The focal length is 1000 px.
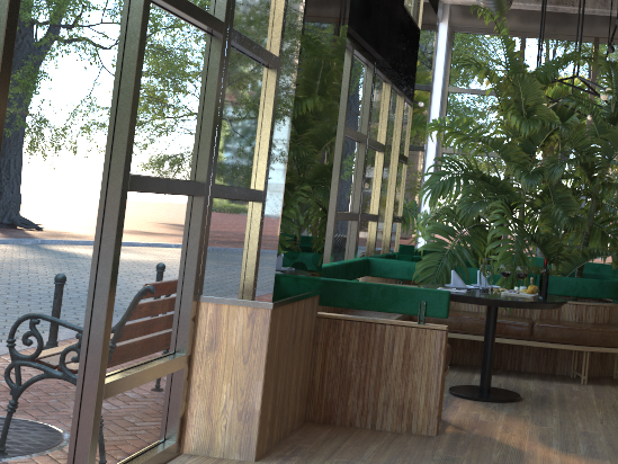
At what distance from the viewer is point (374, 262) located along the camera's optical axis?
8.93 metres

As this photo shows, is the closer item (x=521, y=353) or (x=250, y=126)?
(x=250, y=126)

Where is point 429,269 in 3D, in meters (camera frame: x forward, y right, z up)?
(8.66, 1.04, -0.33)

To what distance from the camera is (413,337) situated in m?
5.96

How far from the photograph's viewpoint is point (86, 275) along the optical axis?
4.13 m

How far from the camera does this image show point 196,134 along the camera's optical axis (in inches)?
200

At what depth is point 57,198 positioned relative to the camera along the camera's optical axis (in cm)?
383

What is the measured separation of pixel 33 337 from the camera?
3.80m

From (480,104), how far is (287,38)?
828cm

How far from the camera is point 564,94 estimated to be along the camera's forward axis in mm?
12738

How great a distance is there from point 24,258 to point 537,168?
5937 mm

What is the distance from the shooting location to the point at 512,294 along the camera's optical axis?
7149 millimetres

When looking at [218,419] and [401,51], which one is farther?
[401,51]

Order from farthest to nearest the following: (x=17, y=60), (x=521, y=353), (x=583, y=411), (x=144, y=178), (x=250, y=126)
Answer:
(x=521, y=353) → (x=583, y=411) → (x=250, y=126) → (x=144, y=178) → (x=17, y=60)

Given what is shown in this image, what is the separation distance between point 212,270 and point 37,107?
1765mm

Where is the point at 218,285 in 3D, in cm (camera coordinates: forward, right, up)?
(519, -44, -26)

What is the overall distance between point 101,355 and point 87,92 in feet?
3.45

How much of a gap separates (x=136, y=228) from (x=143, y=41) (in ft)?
2.73

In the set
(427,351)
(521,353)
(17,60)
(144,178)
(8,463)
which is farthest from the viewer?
(521,353)

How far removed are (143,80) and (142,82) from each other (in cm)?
2

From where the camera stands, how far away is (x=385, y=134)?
9.02m

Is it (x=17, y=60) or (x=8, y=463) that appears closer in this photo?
(x=17, y=60)

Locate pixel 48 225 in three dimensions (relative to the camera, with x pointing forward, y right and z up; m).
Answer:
(3.80, -0.92, 0.03)
